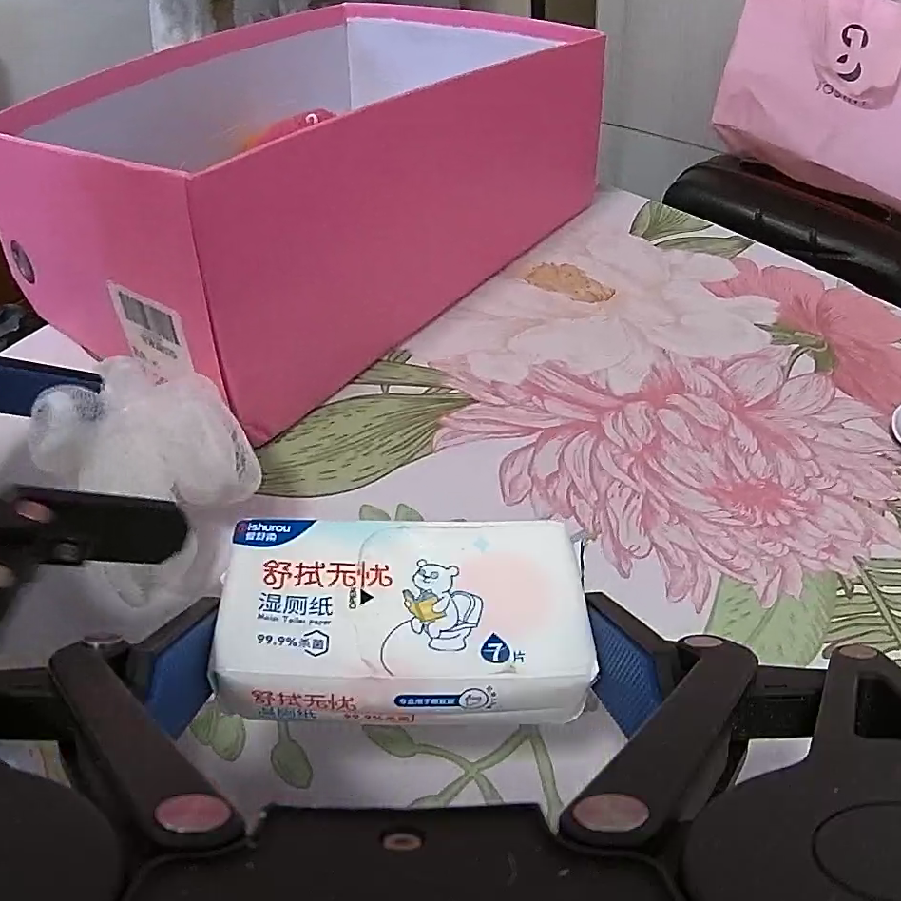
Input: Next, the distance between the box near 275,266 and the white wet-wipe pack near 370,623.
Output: 0.14 m
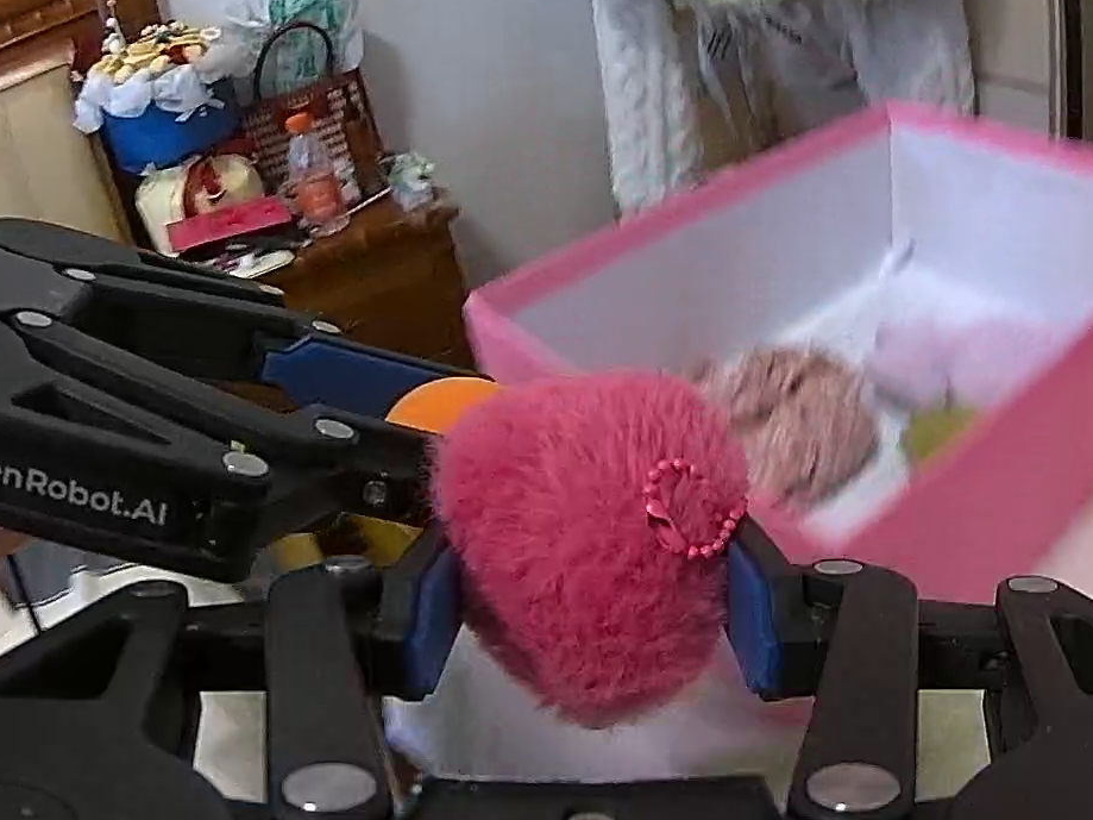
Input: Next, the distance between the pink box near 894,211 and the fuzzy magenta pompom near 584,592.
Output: 0.45 m
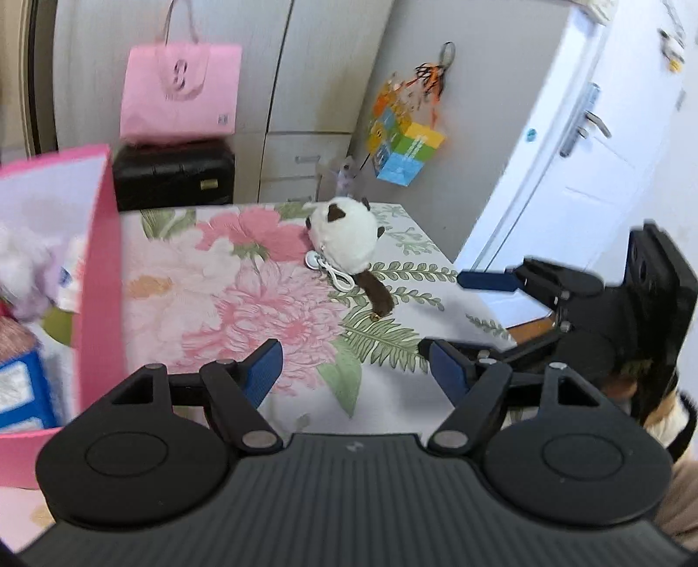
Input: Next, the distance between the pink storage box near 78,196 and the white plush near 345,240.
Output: 0.30 m
